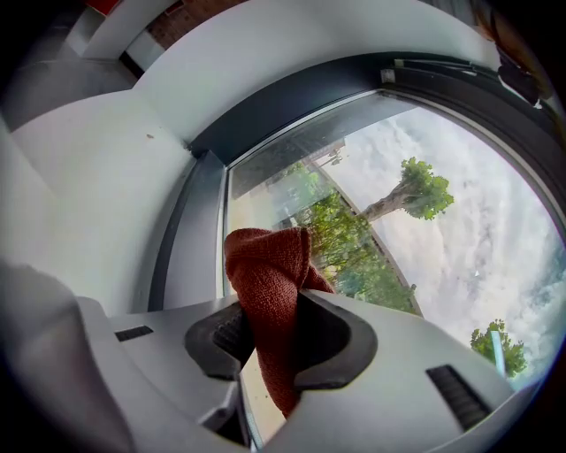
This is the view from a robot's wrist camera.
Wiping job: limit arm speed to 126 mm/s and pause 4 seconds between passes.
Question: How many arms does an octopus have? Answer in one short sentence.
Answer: An octopus has eight arms.

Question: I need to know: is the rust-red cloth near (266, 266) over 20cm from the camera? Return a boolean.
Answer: False

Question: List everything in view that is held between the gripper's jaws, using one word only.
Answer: Cloth

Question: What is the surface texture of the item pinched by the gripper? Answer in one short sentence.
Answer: It has a fuzzy, nubbly texture.

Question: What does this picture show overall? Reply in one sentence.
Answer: A gripper holds a reddish-brown cloth in front of a window, with trees and a cloudy sky outside.

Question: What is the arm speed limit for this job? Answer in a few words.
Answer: 126 mm/s

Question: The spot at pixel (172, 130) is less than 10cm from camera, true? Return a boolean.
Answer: False

